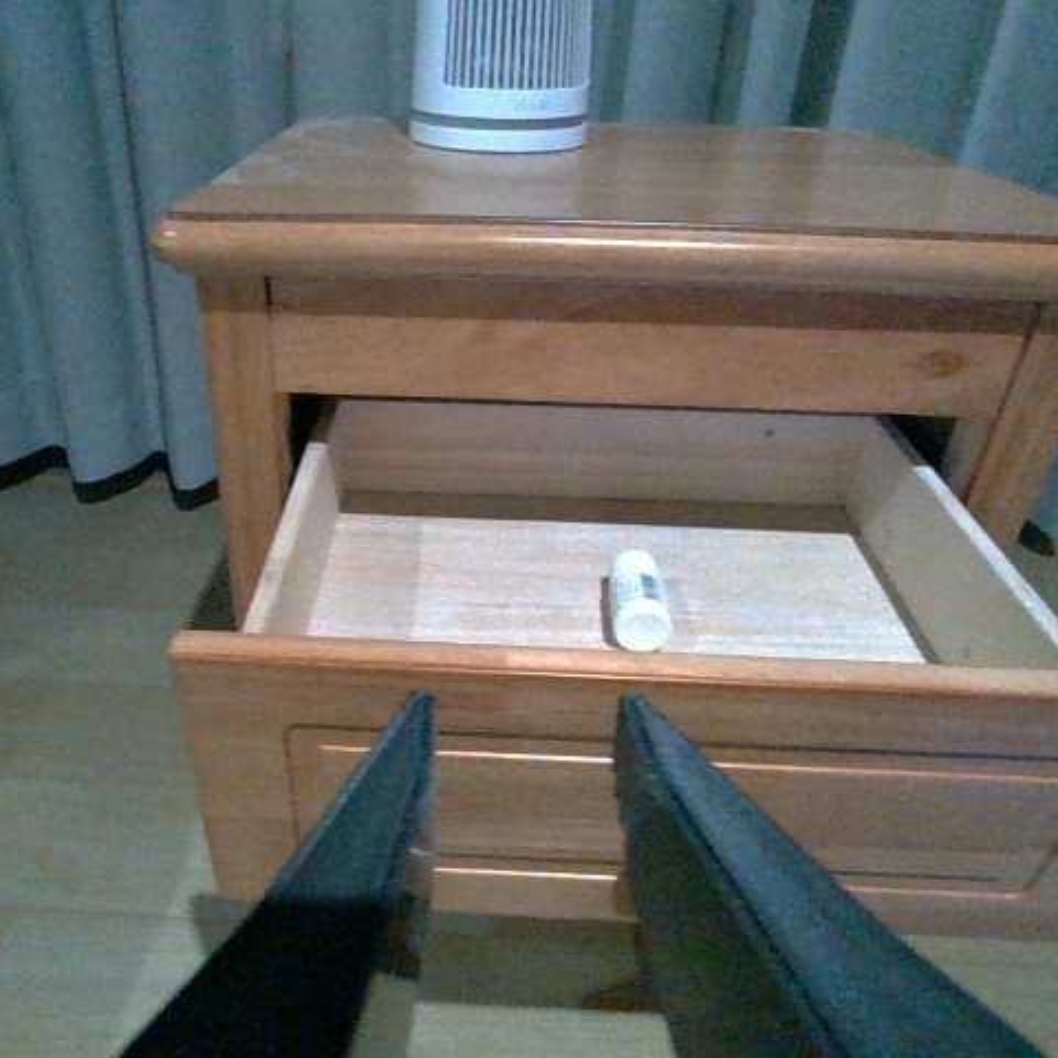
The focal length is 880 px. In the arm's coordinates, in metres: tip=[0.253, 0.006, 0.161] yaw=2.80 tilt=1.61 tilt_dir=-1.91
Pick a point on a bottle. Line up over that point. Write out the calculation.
Bottle: at (640, 607)
Where the gripper would land: below the picture
Gap right in the picture ≈ 0.096 m
Gap up in the picture ≈ 0.297 m
Picture right, in the arm's axes = (cos(yaw), sin(yaw)) = (cos(2.80), sin(2.80)) = (-0.942, 0.335)
Picture up, in the arm's axes = (-sin(yaw), cos(yaw)) = (-0.335, -0.942)
Move = gap right × picture right + gap up × picture up = 0.096 × (-0.942, 0.335) + 0.297 × (-0.335, -0.942) = (-0.190, -0.248) m
New position = tip + move = (0.253, 0.006) + (-0.190, -0.248) = (0.063, -0.242) m
Distance to move = √((-0.190)² + (-0.248)²) = 0.312 m
Lined up to begin with (within 0.02 m)? 0.312 ≥ 0.02, so no
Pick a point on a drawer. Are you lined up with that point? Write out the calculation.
Drawer: at (909, 627)
Where the gripper would land: below the picture
Gap right in the picture ≈ 0.247 m
Gap up in the picture ≈ 0.313 m
Picture right, in the arm's axes = (cos(yaw), sin(yaw)) = (cos(2.80), sin(2.80)) = (-0.942, 0.335)
Picture up, in the arm's axes = (-sin(yaw), cos(yaw)) = (-0.335, -0.942)
Move = gap right × picture right + gap up × picture up = 0.247 × (-0.942, 0.335) + 0.313 × (-0.335, -0.942) = (-0.338, -0.212) m
New position = tip + move = (0.253, 0.006) + (-0.338, -0.212) = (-0.085, -0.206) m
Distance to move = √((-0.338)² + (-0.212)²) = 0.399 m
Lined up (within 0.02 m)? 0.399 ≥ 0.02, so no
